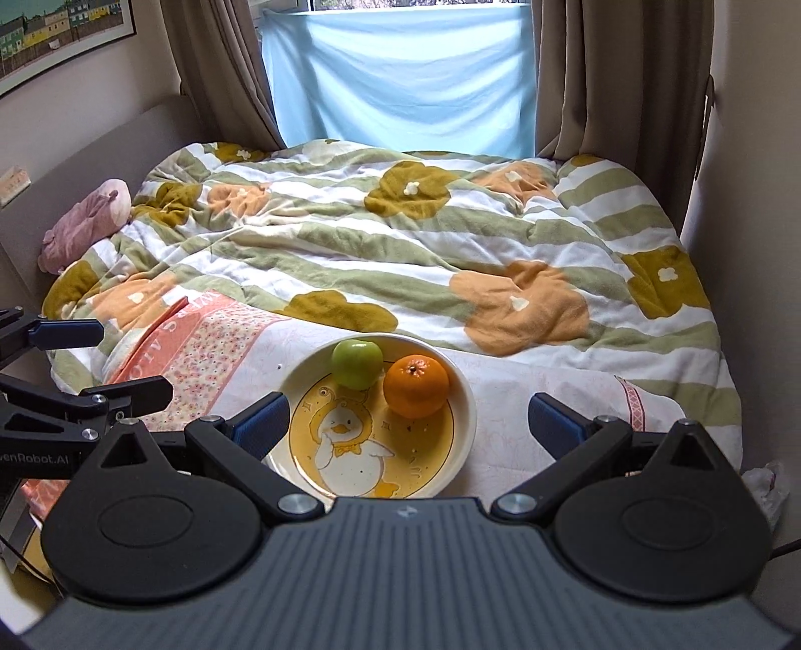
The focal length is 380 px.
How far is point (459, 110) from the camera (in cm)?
134.2
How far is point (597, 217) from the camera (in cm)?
90.6
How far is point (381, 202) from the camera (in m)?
1.000
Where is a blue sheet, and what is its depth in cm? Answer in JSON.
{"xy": [415, 77], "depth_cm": 129.9}
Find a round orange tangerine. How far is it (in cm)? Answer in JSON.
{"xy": [415, 382], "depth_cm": 33.2}
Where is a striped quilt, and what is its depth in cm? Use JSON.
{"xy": [535, 260], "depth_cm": 78.2}
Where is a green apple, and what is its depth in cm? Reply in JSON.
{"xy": [357, 362], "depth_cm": 36.4}
